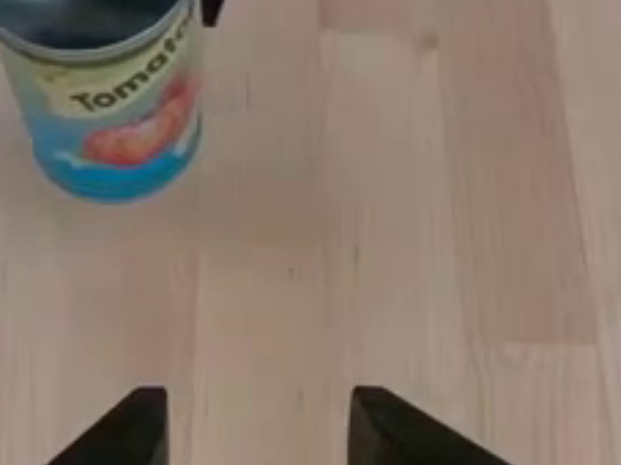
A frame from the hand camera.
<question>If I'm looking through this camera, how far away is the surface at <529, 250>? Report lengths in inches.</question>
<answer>13.4</answer>
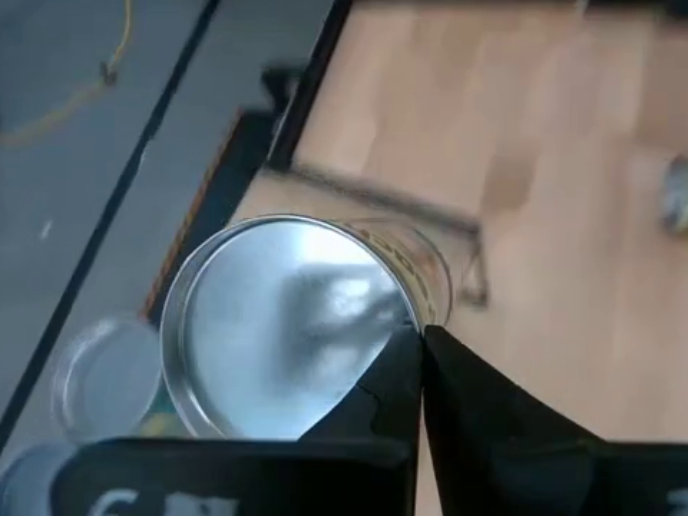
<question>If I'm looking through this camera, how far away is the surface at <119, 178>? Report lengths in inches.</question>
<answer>72.4</answer>
